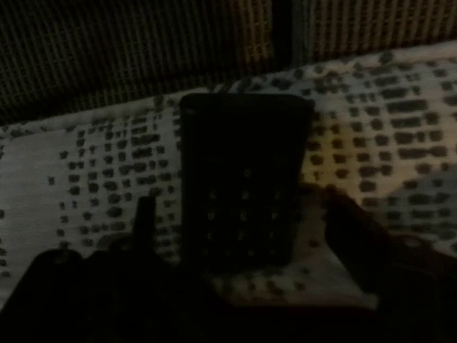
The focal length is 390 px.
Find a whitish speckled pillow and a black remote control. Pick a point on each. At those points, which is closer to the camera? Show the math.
Whitish speckled pillow: pixel (30, 187), depth ≈ 19.3 cm
Black remote control: pixel (244, 149), depth ≈ 15.3 cm
Depths: 15.3 < 19.3
Closer to the camera: black remote control
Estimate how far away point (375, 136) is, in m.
0.162
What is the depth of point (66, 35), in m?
0.225
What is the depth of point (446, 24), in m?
0.186
